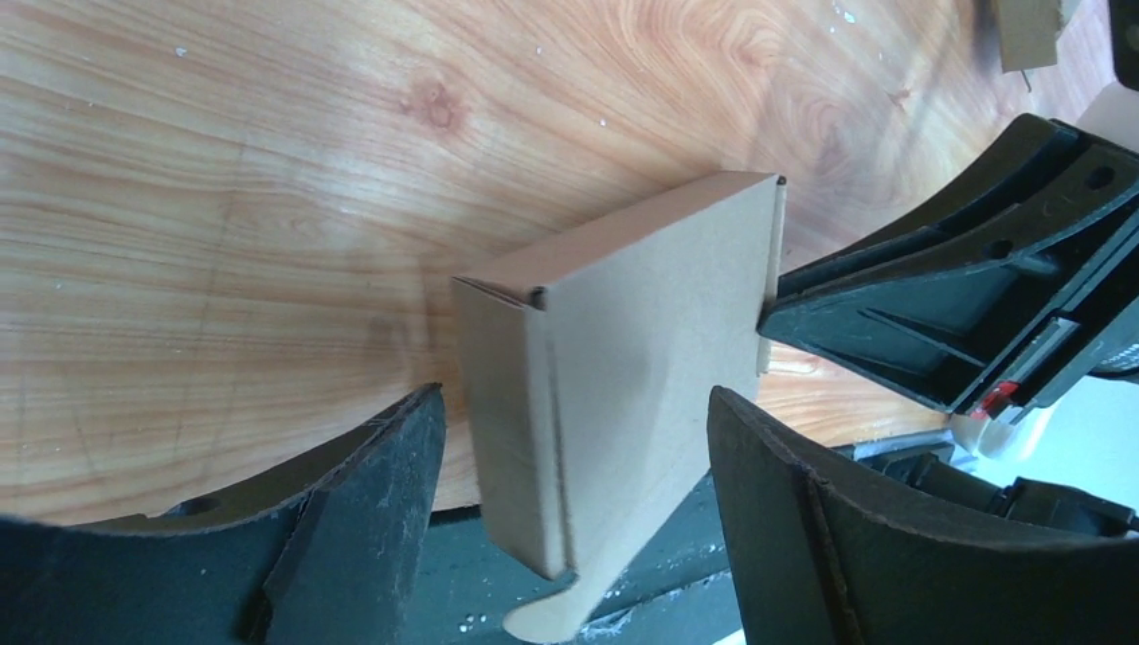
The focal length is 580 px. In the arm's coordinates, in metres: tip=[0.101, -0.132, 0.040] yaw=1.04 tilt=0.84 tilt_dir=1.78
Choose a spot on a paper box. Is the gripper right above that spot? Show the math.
Paper box: at (610, 315)
Going straight down, the gripper lands at: (574, 396)
Gap right in the picture ≈ 0.007 m
Gap up in the picture ≈ 0.022 m
Picture right, in the arm's axes = (cos(yaw), sin(yaw)) = (cos(1.04), sin(1.04)) = (0.506, 0.862)
Picture up, in the arm's axes = (-sin(yaw), cos(yaw)) = (-0.862, 0.506)
Move = gap right · picture right + gap up · picture up = 0.007 · (0.506, 0.862) + 0.022 · (-0.862, 0.506) = (-0.015, 0.017) m
Target = tip + move = (0.101, -0.132) + (-0.015, 0.017) = (0.086, -0.115) m
Length of the move = √((-0.015)² + 0.017²) = 0.023 m
Lined up (within 0.02 m)? 0.023 ≥ 0.02, so no
